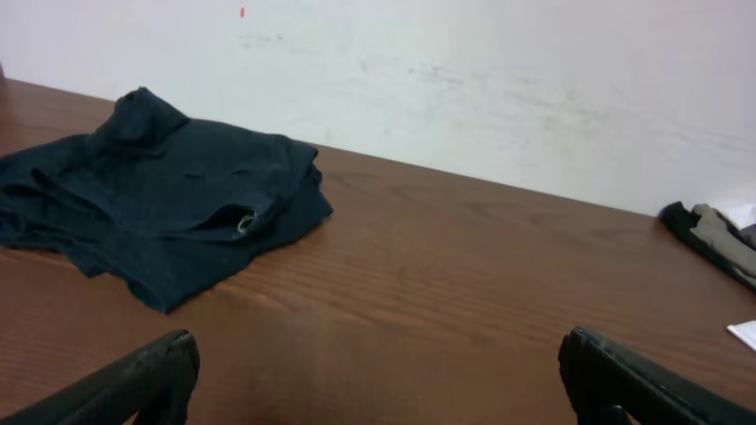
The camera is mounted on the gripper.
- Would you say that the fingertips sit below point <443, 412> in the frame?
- No.
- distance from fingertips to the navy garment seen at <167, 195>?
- 348 millimetres from the fingertips.
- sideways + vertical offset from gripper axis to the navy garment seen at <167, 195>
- Move 208 millimetres left and 75 millimetres down.
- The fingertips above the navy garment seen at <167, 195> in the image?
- No.
